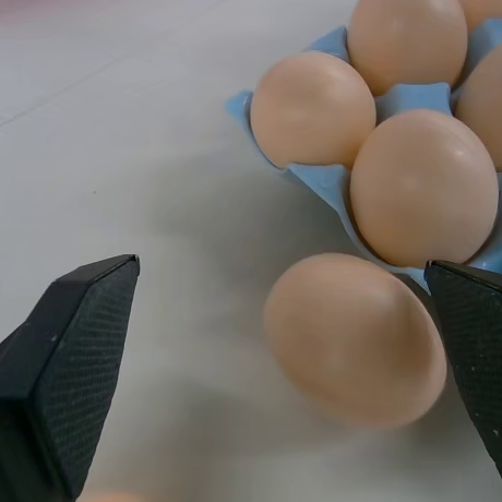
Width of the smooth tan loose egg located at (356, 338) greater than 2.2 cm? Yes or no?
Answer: yes
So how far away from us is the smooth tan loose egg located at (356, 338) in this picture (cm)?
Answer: 9.6 cm
